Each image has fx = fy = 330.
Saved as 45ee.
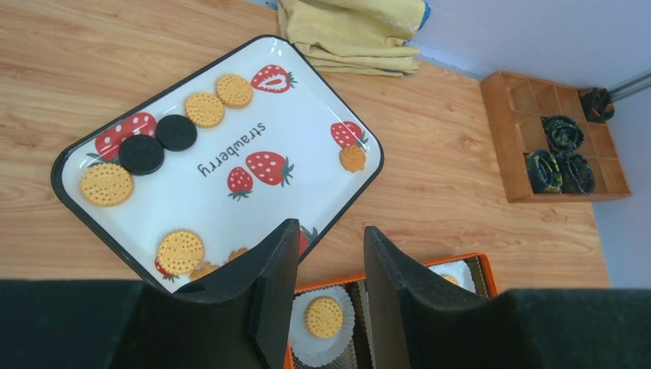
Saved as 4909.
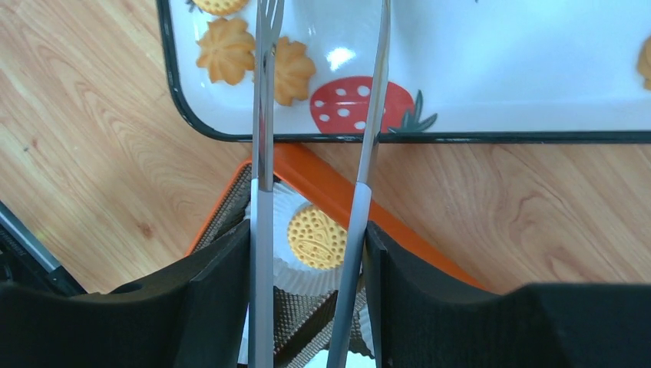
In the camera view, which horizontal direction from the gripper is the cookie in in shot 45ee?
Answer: left
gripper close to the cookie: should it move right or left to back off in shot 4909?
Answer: right
